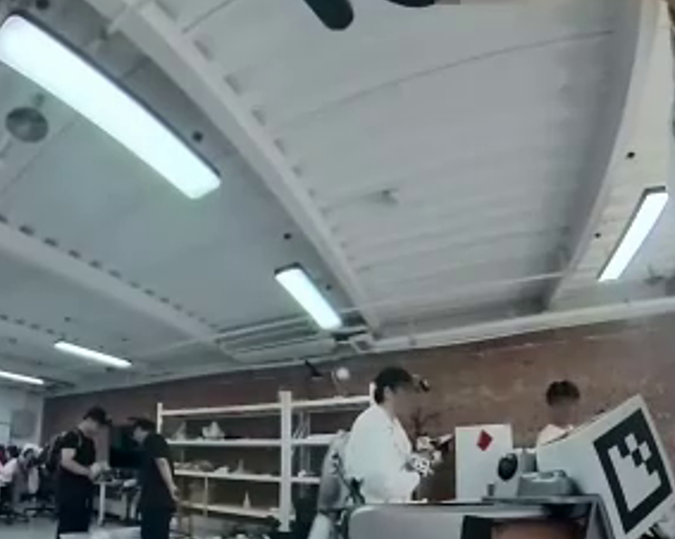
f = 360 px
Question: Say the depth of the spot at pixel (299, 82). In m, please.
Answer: about 1.91 meters

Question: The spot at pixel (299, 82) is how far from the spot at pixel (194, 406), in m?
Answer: about 4.37 meters

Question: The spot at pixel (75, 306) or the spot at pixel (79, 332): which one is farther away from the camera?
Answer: the spot at pixel (79, 332)

